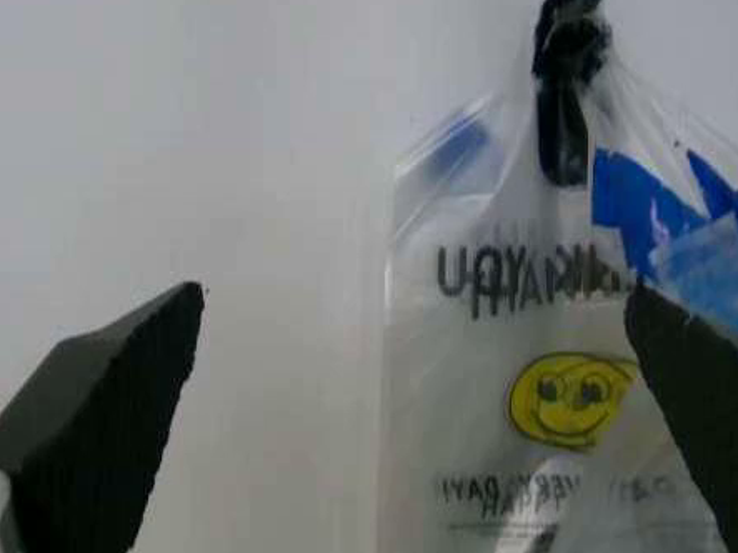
Prompt: How far from pixel x=567, y=244 is pixel x=2, y=205?
a: 879 millimetres
b: 1703 millimetres
c: 234 millimetres
d: 454 millimetres
Response: d

Prompt: Checking: how far is pixel x=239, y=80 from my camera right now?
a: 432 millimetres
b: 143 millimetres
c: 751 millimetres
d: 248 millimetres
Response: a

Prompt: For the log: distance between pixel x=422, y=495 and pixel x=452, y=155?
a: 114 millimetres
b: 212 millimetres
Response: b

Prompt: What depth does the camera see pixel x=452, y=155 at?
a: 447 millimetres
b: 101 millimetres
c: 213 millimetres
Response: a

Prompt: How far is pixel x=239, y=80 from pixel x=428, y=532?
a: 316 millimetres
b: 465 millimetres
Response: a

Prompt: Quick one: depth of pixel x=422, y=495?
a: 440 millimetres
b: 634 millimetres
c: 914 millimetres
Response: a

Prompt: Estimate the distance between the camera and pixel x=613, y=318.
a: 434 millimetres
b: 308 millimetres
c: 219 millimetres
d: 156 millimetres
Response: a

